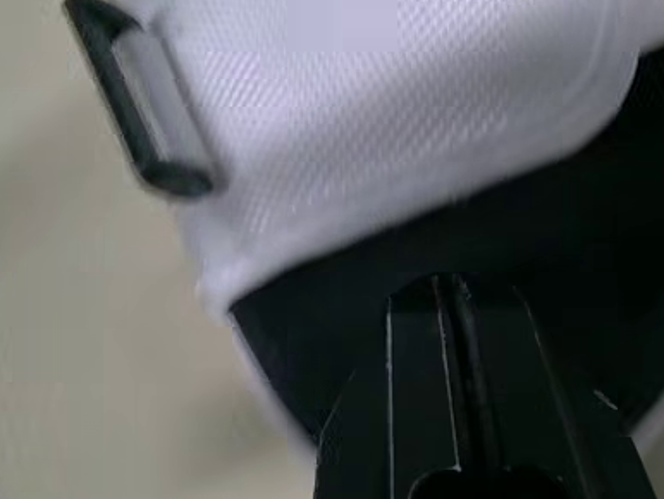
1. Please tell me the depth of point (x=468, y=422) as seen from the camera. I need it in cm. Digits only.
6.7
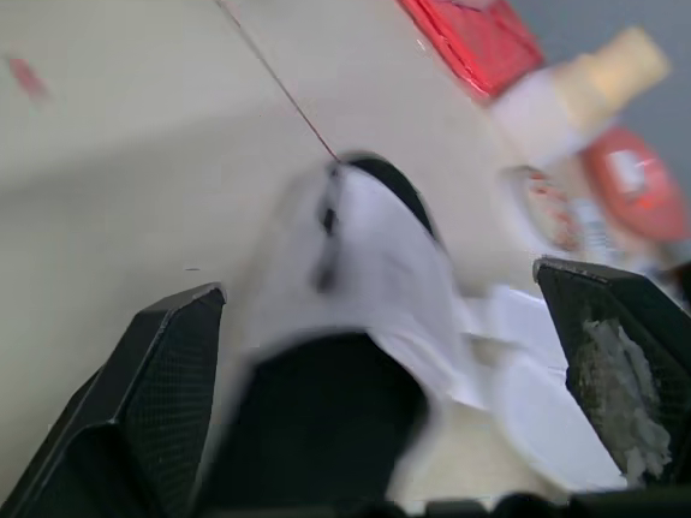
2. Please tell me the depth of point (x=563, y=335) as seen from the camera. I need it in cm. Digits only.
10.0
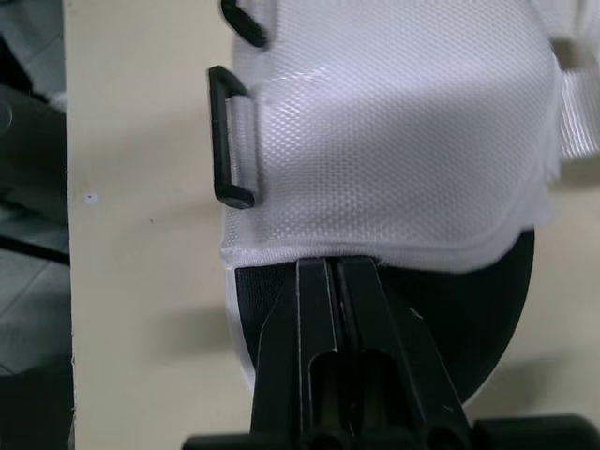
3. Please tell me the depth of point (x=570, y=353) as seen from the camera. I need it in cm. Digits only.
12.5
